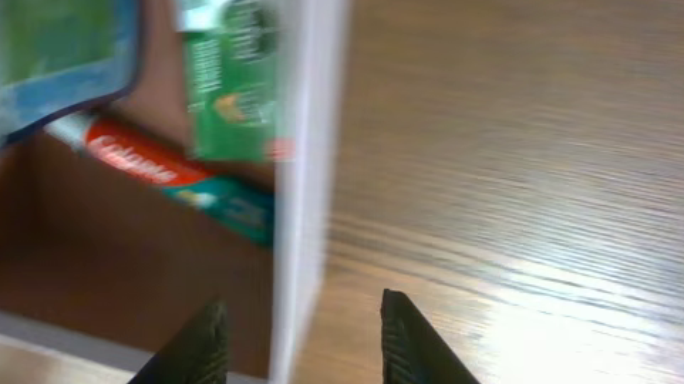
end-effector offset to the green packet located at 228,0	2.8 cm left / 4.7 cm up / 13.5 cm forward
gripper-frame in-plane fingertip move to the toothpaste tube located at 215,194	4.3 cm left / 5.6 cm down
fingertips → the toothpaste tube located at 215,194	16.4 cm
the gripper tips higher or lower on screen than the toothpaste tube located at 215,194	lower
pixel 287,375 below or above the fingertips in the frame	below
